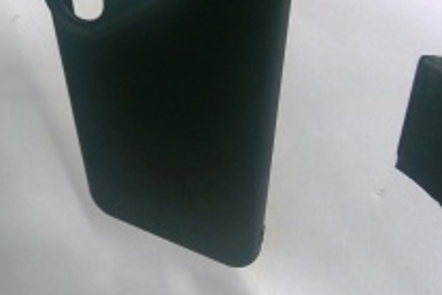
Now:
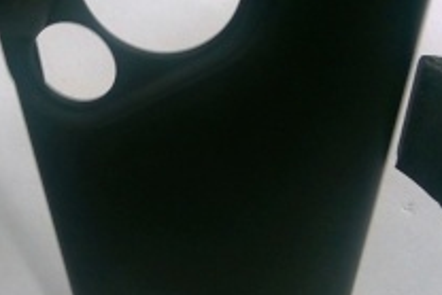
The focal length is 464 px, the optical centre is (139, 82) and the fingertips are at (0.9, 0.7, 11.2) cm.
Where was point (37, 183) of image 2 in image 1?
[64, 90]
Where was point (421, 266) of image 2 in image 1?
[375, 241]
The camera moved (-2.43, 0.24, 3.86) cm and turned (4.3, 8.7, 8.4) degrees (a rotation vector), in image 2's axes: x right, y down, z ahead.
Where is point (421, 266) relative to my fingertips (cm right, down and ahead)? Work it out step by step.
Match in image 1: (375, 241)
Lens distortion: small
With the camera's turn undone = (375, 241) rotated by (-4.3, -8.7, -8.4) degrees = (319, 239)
Disparity in x = 319 − 421 = -102 px
Pixels from centre = 319 − 139 = 180 px
Depth = (focal length × move right − pixels from centre × move ahead) / disparity = (464 × (-2.43) − 180 × 3.86) / (-102) = (-1127.52 − 694.8) / (-102) = -1822.32 / (-102) = 17.9 cm
Right of the camera ≈ 11.1 cm
Down from the camera ≈ 7.2 cm
From the fingertips = (right, down, depth) − fingertips = (11.1, 7.2, 17.9) − (0.9, 0.7, 11.2) = (10.2, 6.5, 6.7) cm
Between the fingers? no
